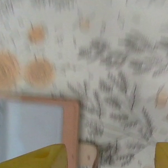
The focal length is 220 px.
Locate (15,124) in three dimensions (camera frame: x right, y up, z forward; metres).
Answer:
(-0.068, -0.040, 0.226)

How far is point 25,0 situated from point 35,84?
84 mm

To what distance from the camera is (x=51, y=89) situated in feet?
0.712

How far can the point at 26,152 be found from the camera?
21.7cm

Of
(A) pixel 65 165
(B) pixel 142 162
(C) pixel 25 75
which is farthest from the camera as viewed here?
(C) pixel 25 75

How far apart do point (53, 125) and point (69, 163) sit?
0.125ft

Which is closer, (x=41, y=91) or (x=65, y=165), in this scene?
(x=65, y=165)

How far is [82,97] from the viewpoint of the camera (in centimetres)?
21.0

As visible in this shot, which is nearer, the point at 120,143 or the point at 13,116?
the point at 120,143

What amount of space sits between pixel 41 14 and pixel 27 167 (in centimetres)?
17.1

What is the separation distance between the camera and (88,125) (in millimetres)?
210

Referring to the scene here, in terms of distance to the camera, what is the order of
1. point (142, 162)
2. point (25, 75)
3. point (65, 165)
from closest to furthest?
point (65, 165) < point (142, 162) < point (25, 75)

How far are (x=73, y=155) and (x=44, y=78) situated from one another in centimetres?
7.8

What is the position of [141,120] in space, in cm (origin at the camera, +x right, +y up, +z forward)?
(5.4, -3.4, 19.7)

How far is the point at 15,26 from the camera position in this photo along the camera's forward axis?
0.222 m

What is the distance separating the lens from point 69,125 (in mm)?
210

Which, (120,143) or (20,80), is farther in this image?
(20,80)

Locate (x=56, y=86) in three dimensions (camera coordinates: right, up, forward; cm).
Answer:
(-2.7, -0.2, 21.6)

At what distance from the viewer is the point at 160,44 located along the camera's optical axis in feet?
0.618

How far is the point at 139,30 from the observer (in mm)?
192

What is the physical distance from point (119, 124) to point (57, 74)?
2.99 inches

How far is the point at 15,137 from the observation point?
223 mm

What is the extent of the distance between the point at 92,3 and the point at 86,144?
5.30 inches
